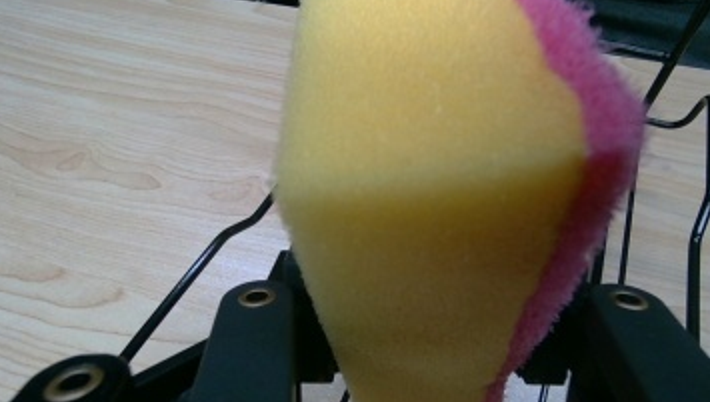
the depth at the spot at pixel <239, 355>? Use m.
0.061 m or so.
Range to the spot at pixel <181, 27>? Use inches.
I'd say 12.9 in.
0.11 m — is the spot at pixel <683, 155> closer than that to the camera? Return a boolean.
false
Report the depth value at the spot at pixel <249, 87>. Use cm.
Its depth is about 27.8 cm.
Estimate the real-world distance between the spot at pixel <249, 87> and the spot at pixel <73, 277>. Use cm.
14.4 cm or so.
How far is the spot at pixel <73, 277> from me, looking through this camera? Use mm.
202 mm, roughly.
